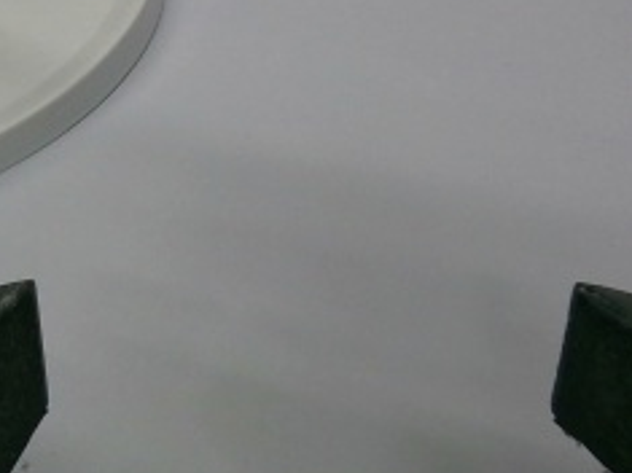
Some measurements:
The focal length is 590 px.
Query: As seen in the photo, which lies farther from the camera: the surface at (493, 176) or the surface at (98, 318)? Reply in plain English.
Result: The farther one is the surface at (493, 176).
Query: As seen in the photo, which lies farther from the camera: the surface at (442, 76) or the surface at (165, 272)? Reply in plain English.
Result: The farther one is the surface at (442, 76).
Query: As seen in the photo, which lies farther from the camera: the surface at (254, 189) or the surface at (455, 41)? Reply in plain English.
Result: The farther one is the surface at (455, 41).
Query: Tell me the distance from the viewpoint to the surface at (125, 197). Report lengths in m. Reply in plain English.
Result: Depth: 0.153 m.
Query: I'd like to know the distance between the surface at (125, 197) and the surface at (442, 76). Report lengths in m. Reply in plain English.
Result: They're about 0.103 m apart.
Query: Distance of the surface at (254, 189) relative to the surface at (165, 272)? Report lengths in m. Reply in plain English.
Result: That's roughly 0.034 m.
